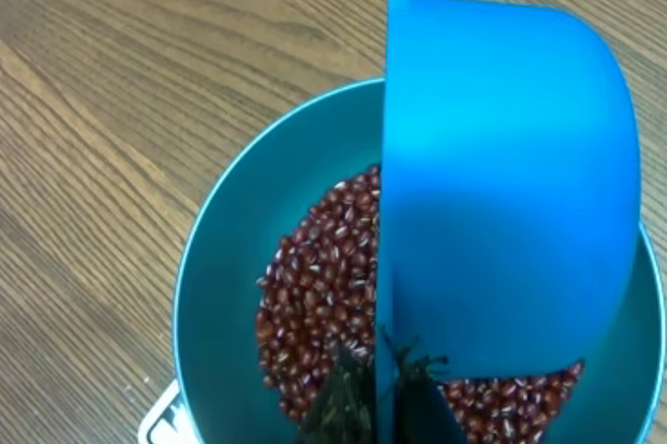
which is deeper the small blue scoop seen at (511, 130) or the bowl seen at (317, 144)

the bowl

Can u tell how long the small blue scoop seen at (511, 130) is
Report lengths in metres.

0.070 m

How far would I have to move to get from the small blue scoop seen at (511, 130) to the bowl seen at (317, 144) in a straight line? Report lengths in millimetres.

152 mm

